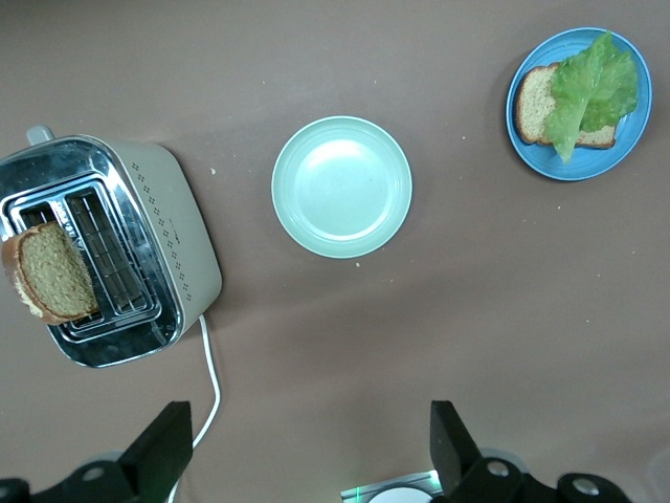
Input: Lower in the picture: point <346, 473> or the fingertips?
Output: In the picture, point <346, 473> appears lower than the fingertips.
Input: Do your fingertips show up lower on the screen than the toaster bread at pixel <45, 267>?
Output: Yes.
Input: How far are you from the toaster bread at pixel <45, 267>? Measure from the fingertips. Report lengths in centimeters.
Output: Around 38.4 centimeters to the toaster bread at pixel <45, 267>.
